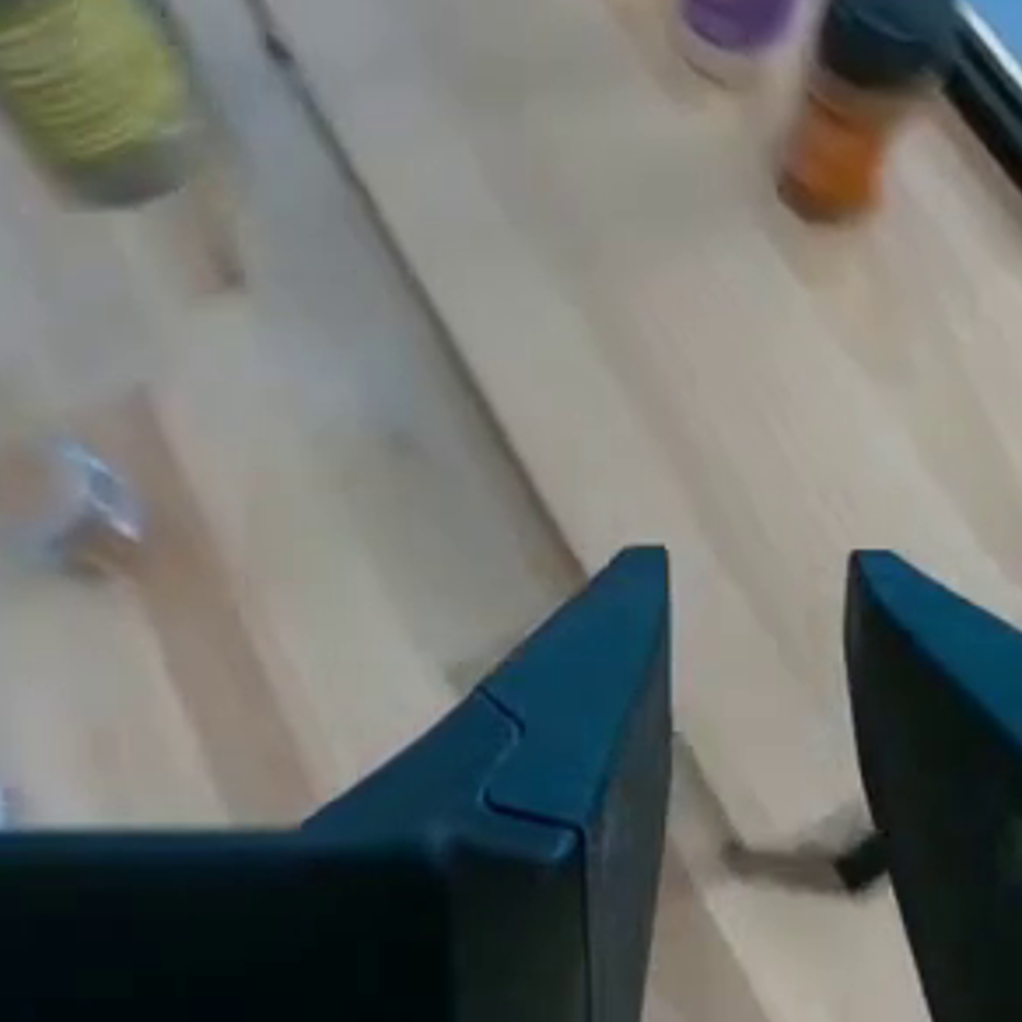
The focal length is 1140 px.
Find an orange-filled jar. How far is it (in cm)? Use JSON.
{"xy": [890, 15], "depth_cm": 35.3}
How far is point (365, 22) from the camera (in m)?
0.47
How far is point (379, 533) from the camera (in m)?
0.43
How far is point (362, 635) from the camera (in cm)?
41.7
